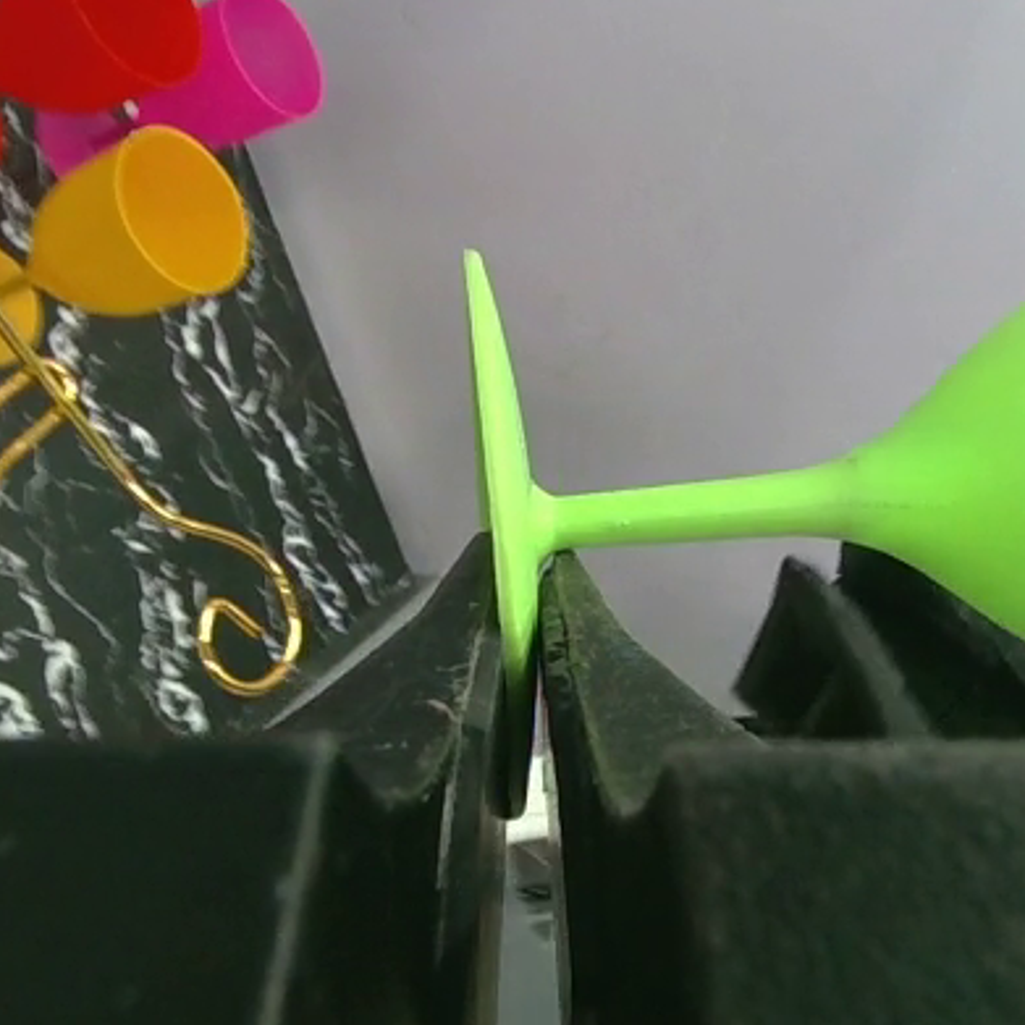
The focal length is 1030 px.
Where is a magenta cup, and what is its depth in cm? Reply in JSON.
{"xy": [258, 79], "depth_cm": 61.1}
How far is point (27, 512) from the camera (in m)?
0.574
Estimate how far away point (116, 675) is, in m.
0.601
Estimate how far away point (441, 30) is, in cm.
76.3
